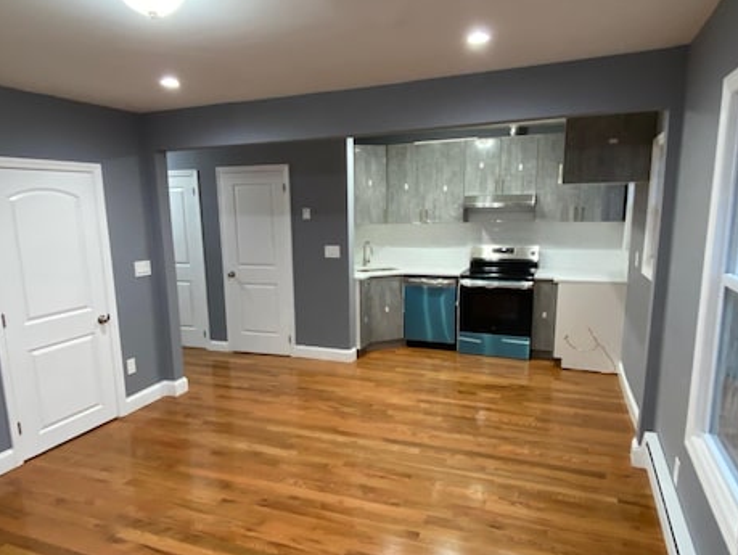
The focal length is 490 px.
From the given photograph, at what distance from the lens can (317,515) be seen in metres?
2.58

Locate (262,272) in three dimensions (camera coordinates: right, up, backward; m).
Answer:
(-1.15, 0.04, -5.31)

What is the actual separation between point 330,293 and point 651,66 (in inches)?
132

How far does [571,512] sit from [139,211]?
3754 mm

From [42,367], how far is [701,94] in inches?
163

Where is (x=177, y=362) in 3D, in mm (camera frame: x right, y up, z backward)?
(-1710, -766, -4322)

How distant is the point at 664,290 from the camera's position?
2.86 meters

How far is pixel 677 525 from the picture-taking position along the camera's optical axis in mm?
2150

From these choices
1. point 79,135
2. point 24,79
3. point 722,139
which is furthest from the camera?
point 79,135

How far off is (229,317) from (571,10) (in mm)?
4460

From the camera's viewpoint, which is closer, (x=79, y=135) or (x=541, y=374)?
(x=79, y=135)

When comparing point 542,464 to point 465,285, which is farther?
point 465,285

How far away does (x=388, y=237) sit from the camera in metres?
6.06

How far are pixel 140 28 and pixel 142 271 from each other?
2356 mm

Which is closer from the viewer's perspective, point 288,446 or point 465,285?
point 288,446

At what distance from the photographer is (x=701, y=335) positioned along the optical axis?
205cm

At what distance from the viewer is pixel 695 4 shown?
210cm

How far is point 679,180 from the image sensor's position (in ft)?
8.84

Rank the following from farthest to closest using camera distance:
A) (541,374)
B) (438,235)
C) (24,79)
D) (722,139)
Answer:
(438,235) > (541,374) > (24,79) > (722,139)

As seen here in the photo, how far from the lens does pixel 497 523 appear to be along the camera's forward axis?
250 cm

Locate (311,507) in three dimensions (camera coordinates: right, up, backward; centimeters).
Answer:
(-32, -127, -266)

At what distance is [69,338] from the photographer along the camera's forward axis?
11.4ft

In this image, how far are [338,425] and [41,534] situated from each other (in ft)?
6.30
